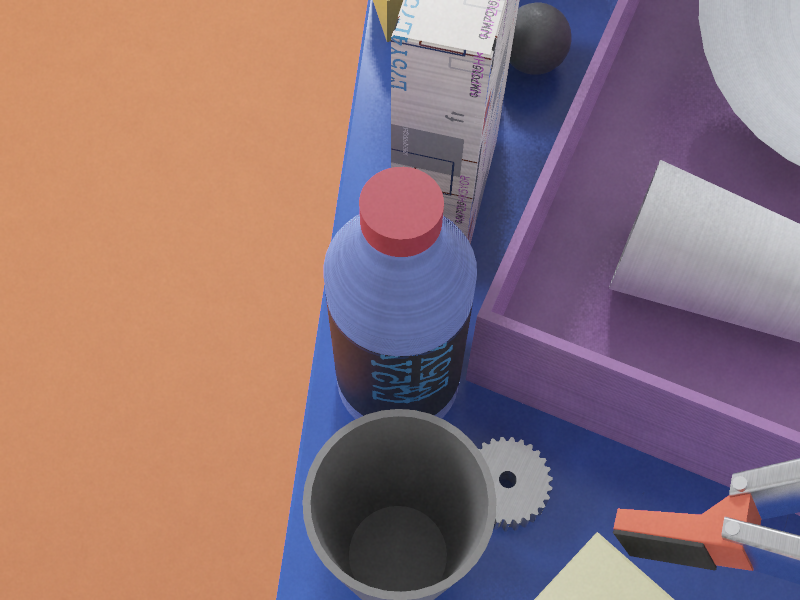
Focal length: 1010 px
the ball seen at (x=540, y=39) distance from viewpoint: 22.0 inches.
which farther the cup seen at (x=399, y=505) or the bottle seen at (x=399, y=298): The cup.
Distance (the spot at (x=538, y=257), the gear seen at (x=522, y=478)): 4.9 inches.
the gear seen at (x=522, y=478) z distance from camera: 18.5 inches.
shallower of the spot at (x=437, y=80) and the spot at (x=538, y=257): The spot at (x=437, y=80).
the spot at (x=477, y=19) depth: 14.9 inches.
